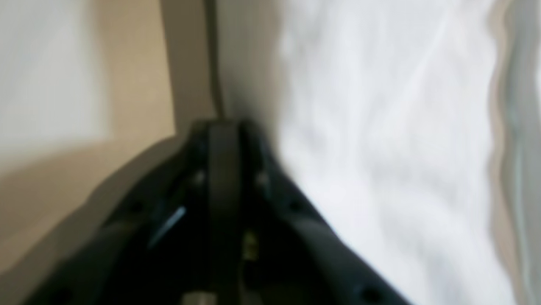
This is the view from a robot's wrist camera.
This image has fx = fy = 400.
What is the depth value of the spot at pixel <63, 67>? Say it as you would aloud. four inches
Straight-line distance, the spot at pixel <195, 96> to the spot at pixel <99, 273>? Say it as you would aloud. three inches
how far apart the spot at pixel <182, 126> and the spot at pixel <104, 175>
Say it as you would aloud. one inch
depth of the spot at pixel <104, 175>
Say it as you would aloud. four inches
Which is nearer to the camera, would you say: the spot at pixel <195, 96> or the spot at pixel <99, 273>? the spot at pixel <99, 273>
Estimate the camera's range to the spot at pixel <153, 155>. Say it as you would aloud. five inches
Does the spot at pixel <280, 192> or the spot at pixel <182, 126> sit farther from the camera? the spot at pixel <182, 126>
